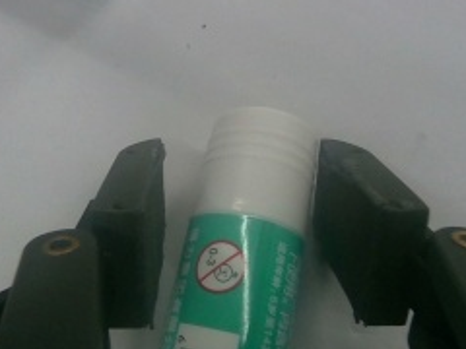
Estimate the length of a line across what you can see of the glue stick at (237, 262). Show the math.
Real span ≈ 2.2 cm
Edges: (184, 255), (297, 272)
Apparent span = √((297 - 184)² + (272 - 255)²) = 114 px
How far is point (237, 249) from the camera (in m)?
0.079
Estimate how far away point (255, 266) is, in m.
0.078
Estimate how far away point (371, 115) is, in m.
0.122
